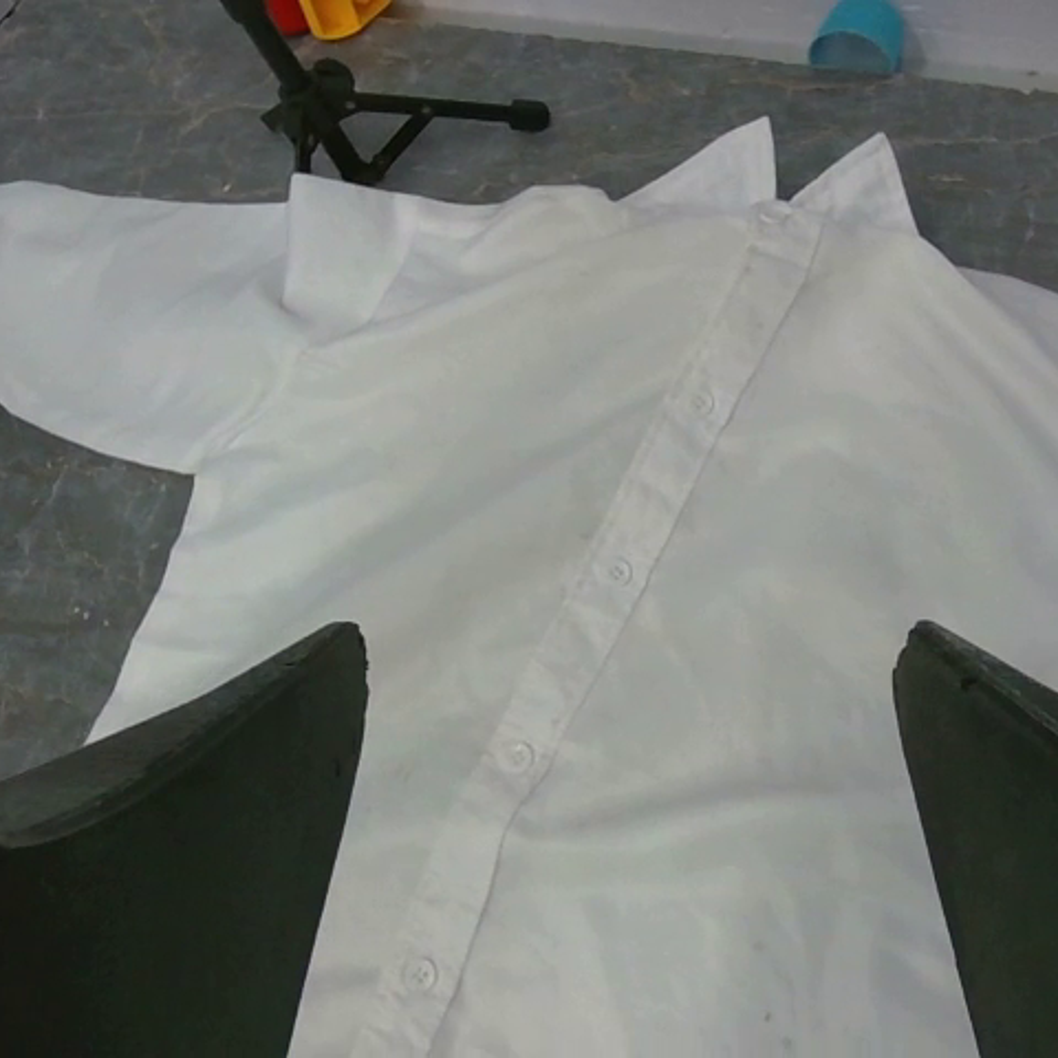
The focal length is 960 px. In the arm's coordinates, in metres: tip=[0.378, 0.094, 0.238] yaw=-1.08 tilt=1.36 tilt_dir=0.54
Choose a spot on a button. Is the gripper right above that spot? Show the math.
Button: at (419, 970)
Going straight down, the gripper lands at: (761, 850)
Error right in the picture ~ -0.129 m
Error up in the picture ~ -0.039 m
Picture right, in the arm's axes = (cos(yaw), sin(yaw)) = (cos(-1.08), sin(-1.08)) = (0.471, -0.882)
Picture up, in the arm's axes = (-sin(yaw), cos(yaw)) = (0.882, 0.471)
Move = error right * picture right + error up * picture up = -0.129 * (0.471, -0.882) + (-0.039) * (0.882, 0.471) = (-0.095, 0.095) m
Goal = tip + move = (0.378, 0.094) + (-0.095, 0.095) = (0.283, 0.189) m
Distance to move = sqrt((-0.095)**2 + 0.095**2) = 0.134 m
Lined up (within 0.02 m)? 0.134 >= 0.02, so no
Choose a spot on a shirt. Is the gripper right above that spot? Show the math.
Shirt: at (653, 439)
Going straight down, the gripper lands at: (761, 850)
Error right in the picture ~ -0.034 m
Error up in the picture ~ 0.165 m
Picture right, in the arm's axes = (cos(yaw), sin(yaw)) = (cos(-1.08), sin(-1.08)) = (0.471, -0.882)
Picture up, in the arm's axes = (-sin(yaw), cos(yaw)) = (0.882, 0.471)
Move = error right * picture right + error up * picture up = -0.034 * (0.471, -0.882) + 0.165 * (0.882, 0.471) = (0.130, 0.108) m
Goal = tip + move = (0.378, 0.094) + (0.130, 0.108) = (0.508, 0.202) m
Distance to move = sqrt(0.130**2 + 0.108**2) = 0.169 m
Lined up (within 0.02 m)? 0.169 >= 0.02, so no
